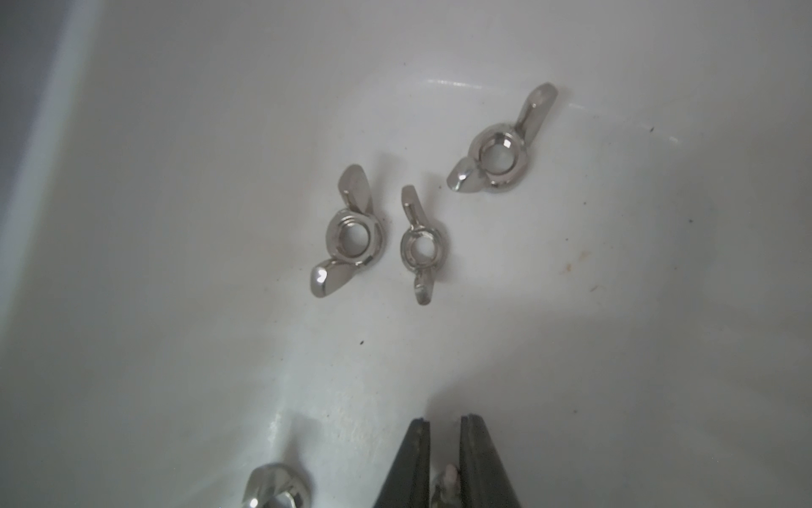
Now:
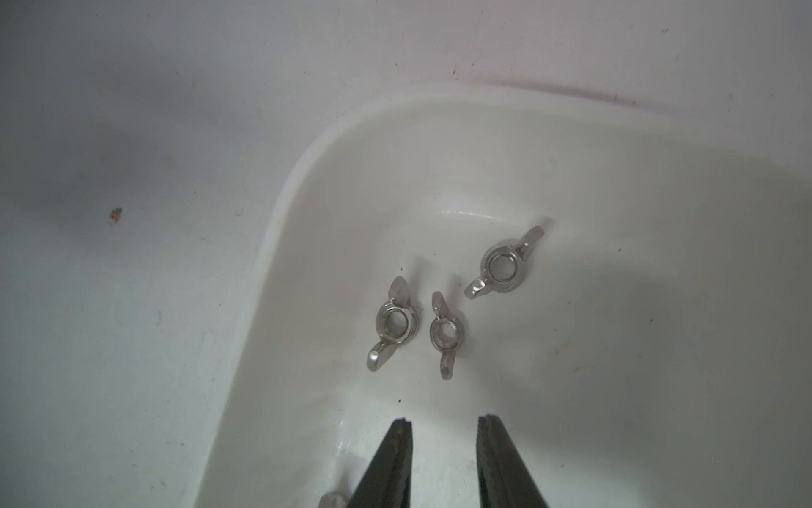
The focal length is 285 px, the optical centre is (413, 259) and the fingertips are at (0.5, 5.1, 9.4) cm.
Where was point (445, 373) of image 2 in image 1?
[421, 298]
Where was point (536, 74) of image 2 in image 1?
out of view
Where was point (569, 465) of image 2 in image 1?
[583, 409]
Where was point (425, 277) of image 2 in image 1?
[393, 179]
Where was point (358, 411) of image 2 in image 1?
[307, 359]
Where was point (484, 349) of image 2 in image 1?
[474, 268]
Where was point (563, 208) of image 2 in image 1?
[575, 73]
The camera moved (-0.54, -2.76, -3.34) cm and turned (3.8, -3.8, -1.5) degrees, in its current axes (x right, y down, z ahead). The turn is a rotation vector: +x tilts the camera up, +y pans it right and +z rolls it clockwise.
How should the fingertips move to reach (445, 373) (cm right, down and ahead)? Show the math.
Same point in image 1: (421, 298)
Lens distortion: small, but non-square pixels can throw off triangulation
Estimated depth: about 11.8 cm
Right of the camera: about 1.3 cm
Down from the camera: about 4.4 cm
From the fingertips = (right, down, depth) - fingertips = (1.3, 4.4, 11.8) - (0.5, 5.1, 9.4) = (0.8, -0.7, 2.4) cm
Is that point where the fingertips would close? no
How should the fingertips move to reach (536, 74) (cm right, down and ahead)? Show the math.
Same point in image 1: out of view, so can't triangulate
Estimated depth: about 13.2 cm
Right of the camera: about 5.7 cm
Down from the camera: about -8.0 cm
From the fingertips = (right, down, depth) - fingertips = (5.7, -8.0, 13.2) - (0.5, 5.1, 9.4) = (5.2, -13.1, 3.8) cm
Is that point where the fingertips would close? no
